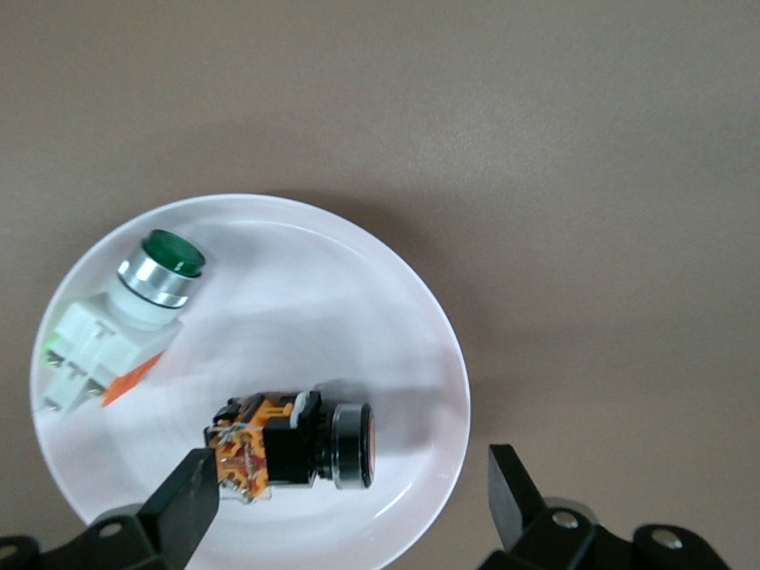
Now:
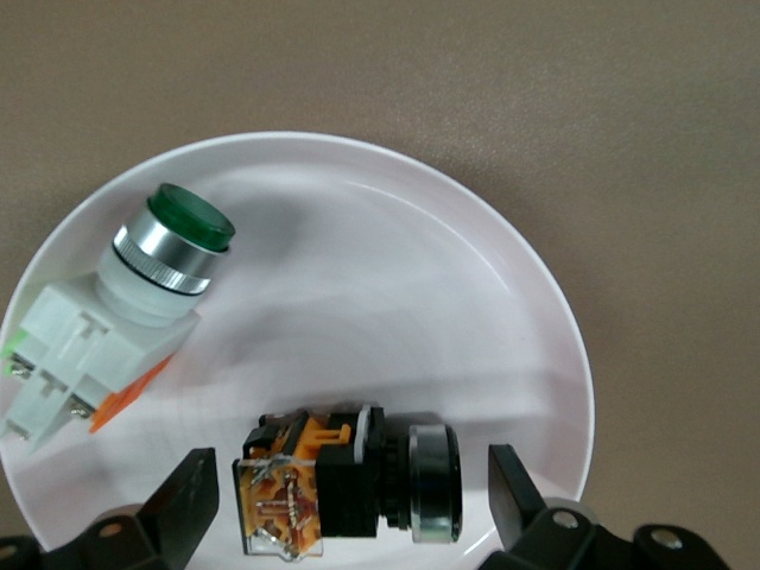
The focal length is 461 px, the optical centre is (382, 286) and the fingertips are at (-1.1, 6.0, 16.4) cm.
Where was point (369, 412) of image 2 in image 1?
[308, 394]
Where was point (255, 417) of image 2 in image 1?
[225, 399]
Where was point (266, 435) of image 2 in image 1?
[231, 410]
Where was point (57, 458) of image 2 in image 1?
[79, 425]
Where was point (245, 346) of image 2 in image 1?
[217, 345]
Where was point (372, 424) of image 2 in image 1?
[309, 402]
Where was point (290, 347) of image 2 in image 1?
[250, 346]
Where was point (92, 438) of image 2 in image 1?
[104, 411]
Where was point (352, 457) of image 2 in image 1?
[289, 424]
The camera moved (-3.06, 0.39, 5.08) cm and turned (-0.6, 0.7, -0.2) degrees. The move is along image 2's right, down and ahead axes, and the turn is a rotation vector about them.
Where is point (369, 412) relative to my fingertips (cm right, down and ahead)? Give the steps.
Same point in image 1: (308, 394)
Lens distortion: small
Corrected for the turn = (308, 394) rotated by (0.6, -0.7, 0.2) degrees = (302, 389)
Parallax in x = 302 - 369 = -67 px
Pixels from centre = 302 - 382 = -80 px
Depth = (focal length * move right - pixels from centre * move ahead) / parallax = (461 * (-3.06) - (-80) * 5.08) / (-67) = (-1410.66 - (-406.4)) / (-67) = -1004.26 / (-67) = 15.0 cm
Right of the camera = (x - centre x) * depth / focal length = (369 - 382) * 15.0 / 461 = -0.4 cm
Down from the camera = (y - centre y) * depth / focal length = (412 - 286) * 15.0 / 461 = 4.1 cm
Offset = (right, down, depth) - fingertips = (-0.4, 4.1, 15.0) - (-1.1, 6.0, 16.4) = (0.7, -1.9, -1.4) cm
Between the fingers? no
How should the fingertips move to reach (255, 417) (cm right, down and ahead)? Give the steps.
Same point in image 1: (225, 399)
Lens distortion: small
Corrected for the turn = (225, 399) rotated by (0.6, -0.7, 0.2) degrees = (219, 394)
Parallax in x = 219 - 255 = -36 px
Pixels from centre = 219 - 382 = -163 px
Depth = (focal length * move right - pixels from centre * move ahead) / parallax = (461 * (-3.06) - (-163) * 5.08) / (-36) = (-1410.66 - (-828.04)) / (-36) = -582.62 / (-36) = 16.2 cm
Right of the camera = (x - centre x) * depth / focal length = (255 - 382) * 16.2 / 461 = -4.5 cm
Down from the camera = (y - centre y) * depth / focal length = (417 - 286) * 16.2 / 461 = 4.6 cm
Offset = (right, down, depth) - fingertips = (-4.5, 4.6, 16.2) - (-1.1, 6.0, 16.4) = (-3.4, -1.4, -0.2) cm
Between the fingers? maybe
